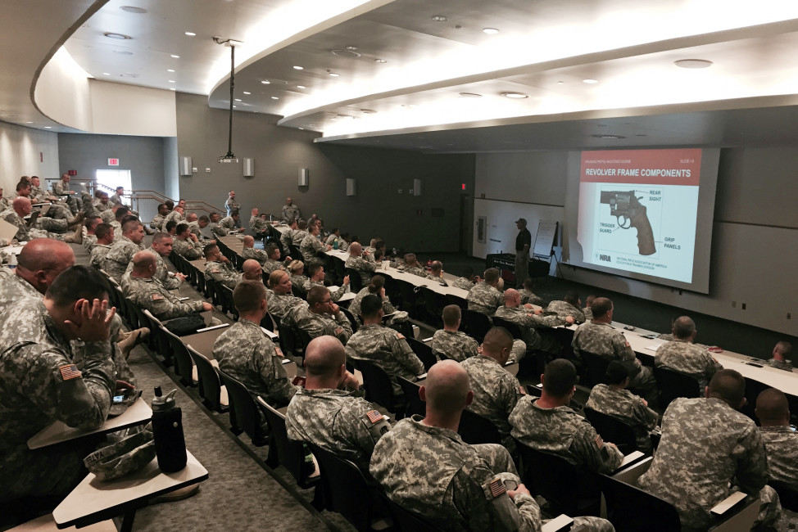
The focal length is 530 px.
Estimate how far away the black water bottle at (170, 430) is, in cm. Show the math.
Opposite edges: (160, 386), (170, 474)
Real span: about 37.8 cm
Span in the image = sqrt((170 - 160)^2 + (474 - 386)^2) = 89 px
Depth = focal length * real span / span in the image = 530 * 37.8 / 89 = 225.1 cm
